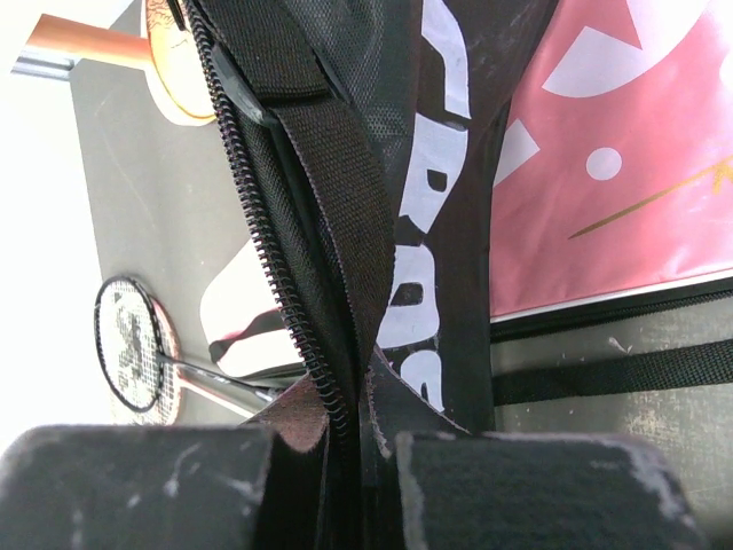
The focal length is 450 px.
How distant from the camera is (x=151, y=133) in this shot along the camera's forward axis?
55.6 cm

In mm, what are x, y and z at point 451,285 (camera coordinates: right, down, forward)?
(42, 3, 223)

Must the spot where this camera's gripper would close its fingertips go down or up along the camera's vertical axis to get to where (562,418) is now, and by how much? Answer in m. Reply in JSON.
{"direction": "down", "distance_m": 0.062}

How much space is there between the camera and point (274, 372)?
427 mm

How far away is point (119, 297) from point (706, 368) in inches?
27.47

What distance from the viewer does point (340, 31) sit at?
3.94 inches

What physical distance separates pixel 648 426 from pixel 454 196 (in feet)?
0.521

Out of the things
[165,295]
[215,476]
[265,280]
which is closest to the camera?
[215,476]

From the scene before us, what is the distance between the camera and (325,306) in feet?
0.288

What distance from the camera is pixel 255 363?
43.9 centimetres

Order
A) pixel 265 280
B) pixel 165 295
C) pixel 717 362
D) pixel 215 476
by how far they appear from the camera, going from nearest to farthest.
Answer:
1. pixel 215 476
2. pixel 717 362
3. pixel 265 280
4. pixel 165 295

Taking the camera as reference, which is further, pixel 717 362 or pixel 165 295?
pixel 165 295

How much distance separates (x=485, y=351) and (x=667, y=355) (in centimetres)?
9.3

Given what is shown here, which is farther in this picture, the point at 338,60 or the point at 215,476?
the point at 338,60

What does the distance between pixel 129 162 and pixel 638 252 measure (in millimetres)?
622

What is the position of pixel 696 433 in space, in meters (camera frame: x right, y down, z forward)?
(0.163, 0.076, 0.218)

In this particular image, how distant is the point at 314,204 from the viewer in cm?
8.9

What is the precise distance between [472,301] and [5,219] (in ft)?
2.533

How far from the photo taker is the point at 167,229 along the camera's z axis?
1.841 feet

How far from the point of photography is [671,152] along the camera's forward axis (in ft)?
0.666

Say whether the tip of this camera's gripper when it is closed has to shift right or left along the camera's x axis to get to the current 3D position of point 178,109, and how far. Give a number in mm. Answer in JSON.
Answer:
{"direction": "left", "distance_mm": 164}

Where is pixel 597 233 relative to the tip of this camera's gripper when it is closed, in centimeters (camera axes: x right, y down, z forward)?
(12.2, -4.4, 7.9)

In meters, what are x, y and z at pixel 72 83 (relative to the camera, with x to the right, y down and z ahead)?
(-0.473, -0.315, 0.714)

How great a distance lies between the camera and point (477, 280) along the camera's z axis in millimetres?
253

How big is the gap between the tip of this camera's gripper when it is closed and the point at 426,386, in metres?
0.072

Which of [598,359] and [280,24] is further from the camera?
[598,359]

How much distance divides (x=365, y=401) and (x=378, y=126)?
70 mm
